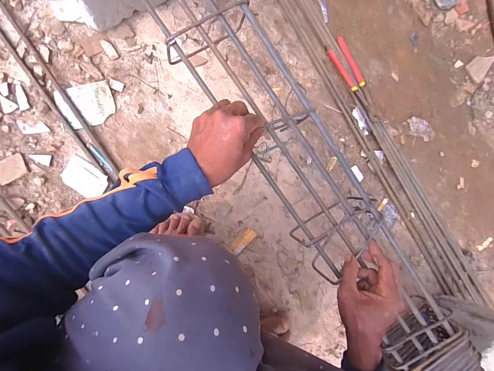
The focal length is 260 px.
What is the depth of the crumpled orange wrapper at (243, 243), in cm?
59.2
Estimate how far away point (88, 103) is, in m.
0.522
